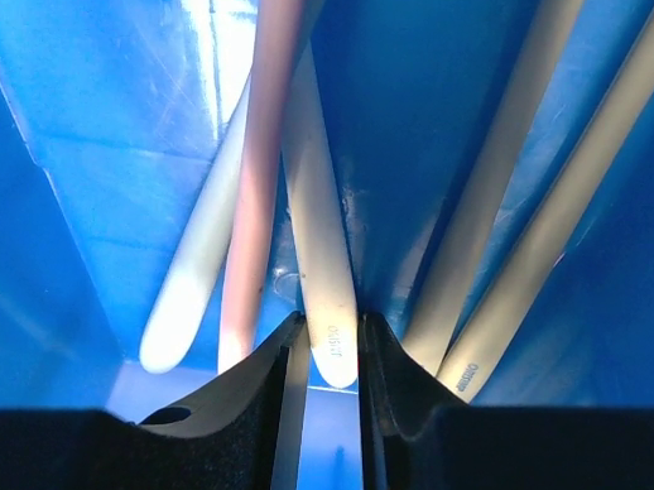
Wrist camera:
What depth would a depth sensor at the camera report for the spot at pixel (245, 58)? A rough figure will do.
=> Roughly 9 centimeters from the viewpoint.
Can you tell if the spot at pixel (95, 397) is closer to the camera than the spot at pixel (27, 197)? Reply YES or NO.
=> NO
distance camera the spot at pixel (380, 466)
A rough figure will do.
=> Approximately 3 centimeters.
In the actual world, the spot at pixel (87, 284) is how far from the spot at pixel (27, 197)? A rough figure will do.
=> Roughly 4 centimeters.
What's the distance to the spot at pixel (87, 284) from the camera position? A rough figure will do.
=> About 15 centimeters.
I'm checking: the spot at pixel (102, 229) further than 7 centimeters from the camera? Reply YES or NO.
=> YES
